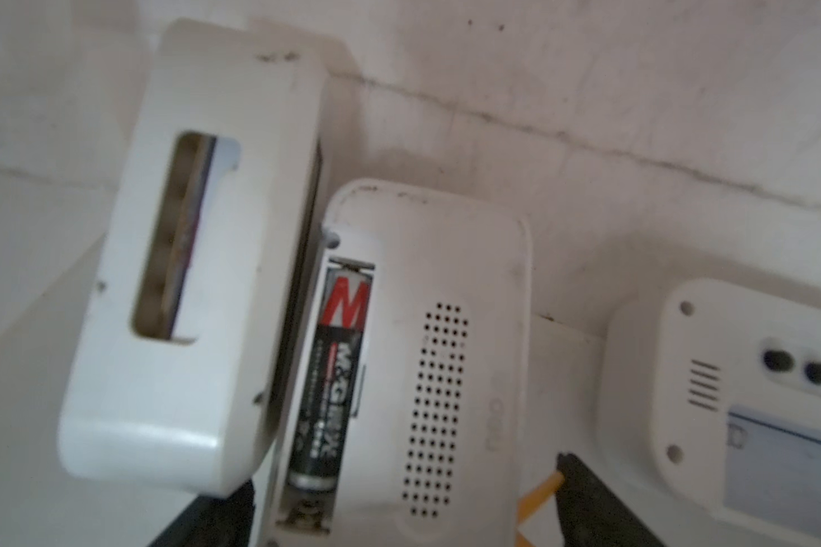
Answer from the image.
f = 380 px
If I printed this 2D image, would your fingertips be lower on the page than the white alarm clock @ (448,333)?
Yes.
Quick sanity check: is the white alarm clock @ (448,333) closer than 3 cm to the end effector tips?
No.
